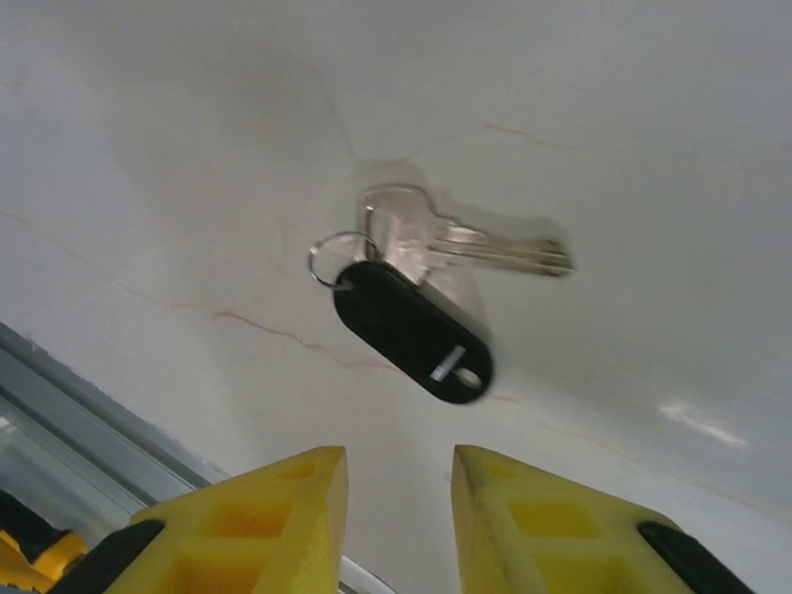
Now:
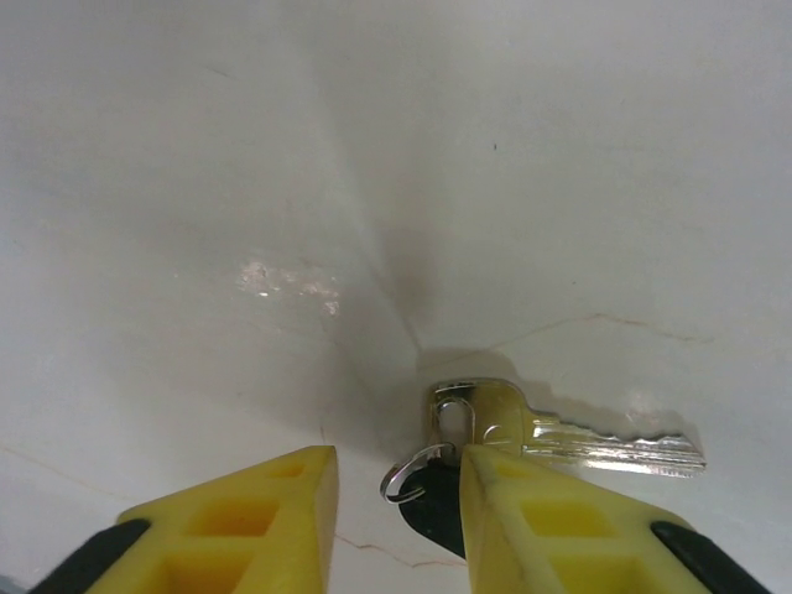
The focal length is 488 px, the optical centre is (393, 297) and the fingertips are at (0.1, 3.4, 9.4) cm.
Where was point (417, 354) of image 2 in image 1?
[353, 165]
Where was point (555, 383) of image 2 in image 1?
[455, 189]
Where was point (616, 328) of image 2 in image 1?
[502, 137]
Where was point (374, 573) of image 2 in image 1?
[318, 372]
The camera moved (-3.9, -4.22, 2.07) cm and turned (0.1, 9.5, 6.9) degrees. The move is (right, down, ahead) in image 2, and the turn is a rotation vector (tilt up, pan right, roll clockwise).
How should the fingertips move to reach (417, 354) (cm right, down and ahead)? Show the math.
Match in image 1: (353, 165)
Lens distortion: small
With the camera's turn undone = (353, 165) rotated by (-0.1, -9.5, -6.9) degrees = (254, 173)
Disparity in y = 173 - 354 = -181 px
Pixels from centre = 173 - 297 = -124 px
Depth = (focal length · move down - pixels from centre · move ahead) / disparity = (488 · (-4.22) - (-124) · 2.07) / (-181) = (-2059.36 - (-256.68)) / (-181) = -1802.68 / (-181) = 10.0 cm
Right of the camera = (x - centre x) · depth / focal length = (417 - 393) · 10.0 / 488 = 0.5 cm
Down from the camera = (y - centre y) · depth / focal length = (354 - 297) · 10.0 / 488 = 1.2 cm
From the fingertips = (right, down, depth) - fingertips = (0.5, 1.2, 10.0) - (0.1, 3.4, 9.4) = (0.4, -2.2, 0.6) cm
Between the fingers? maybe
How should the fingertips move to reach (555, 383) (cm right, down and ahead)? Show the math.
Match in image 1: (455, 189)
Lens distortion: small
With the camera's turn undone = (455, 189) rotated by (-0.1, -9.5, -6.9) degrees = (361, 189)
Disparity in x = 361 - 555 = -194 px
Pixels from centre = 361 - 393 = -32 px
Depth = (focal length · move right - pixels from centre · move ahead) / disparity = (488 · (-3.9) - (-32) · 2.07) / (-194) = (-1903.2 - (-66.24)) / (-194) = -1836.96 / (-194) = 9.5 cm
Right of the camera = (x - centre x) · depth / focal length = (555 - 393) · 9.5 / 488 = 3.2 cm
Down from the camera = (y - centre y) · depth / focal length = (383 - 297) · 9.5 / 488 = 1.7 cm
From the fingertips = (right, down, depth) - fingertips = (3.2, 1.7, 9.5) - (0.1, 3.4, 9.4) = (3.1, -1.7, 0.1) cm
Between the fingers? maybe
